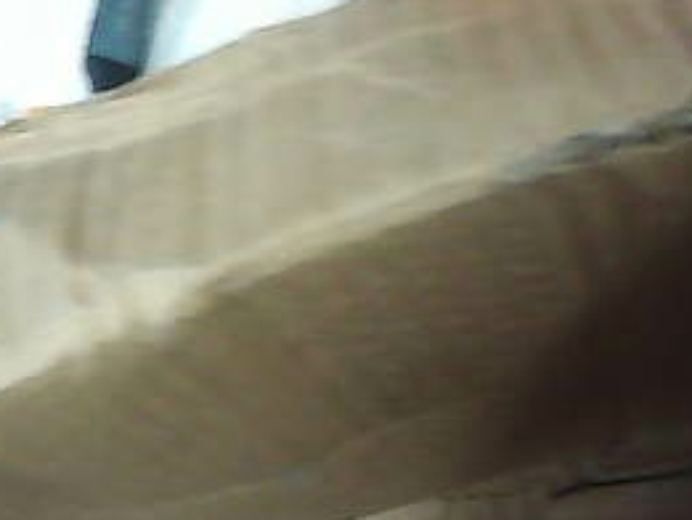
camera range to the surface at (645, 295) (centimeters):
18.5
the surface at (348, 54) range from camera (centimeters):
17.2
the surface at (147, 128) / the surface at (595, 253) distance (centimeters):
6.8
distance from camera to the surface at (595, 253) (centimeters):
17.0
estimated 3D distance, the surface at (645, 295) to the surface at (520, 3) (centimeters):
4.9
